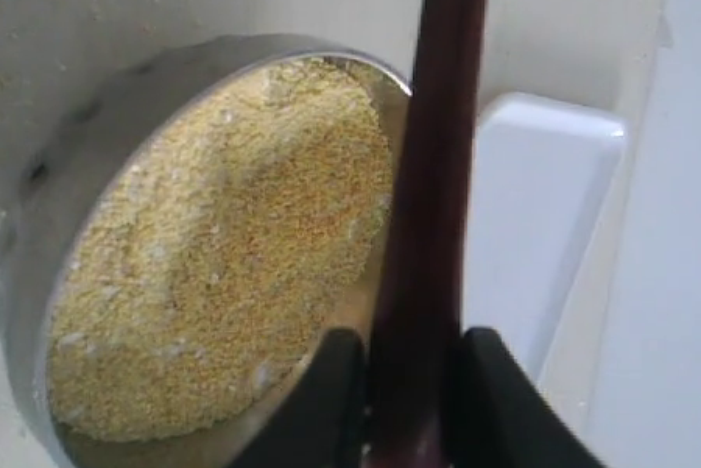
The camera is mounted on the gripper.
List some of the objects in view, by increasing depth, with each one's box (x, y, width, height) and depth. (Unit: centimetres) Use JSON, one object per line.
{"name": "yellow grain", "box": [48, 59, 345, 382], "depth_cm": 23.6}
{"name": "white plastic tray", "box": [463, 94, 163, 288], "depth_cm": 46.4}

